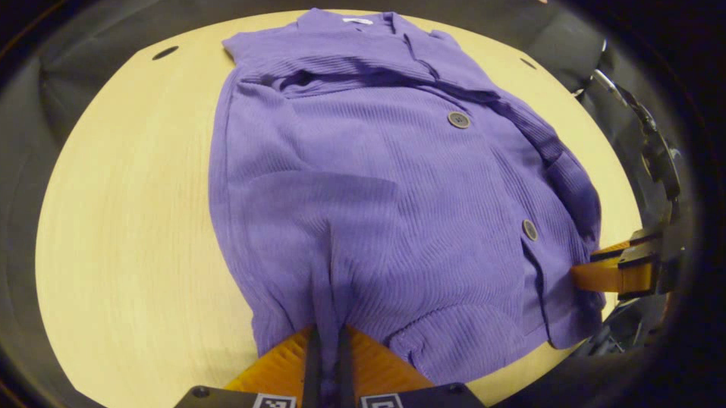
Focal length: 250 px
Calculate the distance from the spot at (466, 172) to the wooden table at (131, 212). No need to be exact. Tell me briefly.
Roughly 0.28m in a straight line.
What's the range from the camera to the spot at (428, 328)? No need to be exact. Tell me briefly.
Approximately 0.13m.
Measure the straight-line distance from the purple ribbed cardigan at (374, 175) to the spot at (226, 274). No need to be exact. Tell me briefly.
Just about 0.13m.
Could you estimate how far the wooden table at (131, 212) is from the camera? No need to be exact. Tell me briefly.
Depth: 0.13m.
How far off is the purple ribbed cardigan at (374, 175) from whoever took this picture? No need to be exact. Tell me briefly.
The depth is 0.17m.
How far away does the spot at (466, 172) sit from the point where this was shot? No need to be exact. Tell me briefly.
About 0.18m.
